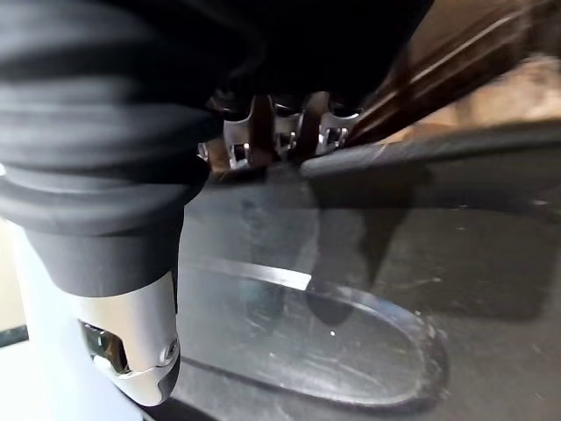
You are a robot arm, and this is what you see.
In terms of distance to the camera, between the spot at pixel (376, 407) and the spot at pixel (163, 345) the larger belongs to the spot at pixel (376, 407).
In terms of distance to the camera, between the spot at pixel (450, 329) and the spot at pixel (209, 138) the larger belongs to the spot at pixel (450, 329).
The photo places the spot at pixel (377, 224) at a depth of 4.0 in.
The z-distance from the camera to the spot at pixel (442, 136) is 3.4 in.
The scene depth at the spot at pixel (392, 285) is 4.0 in.
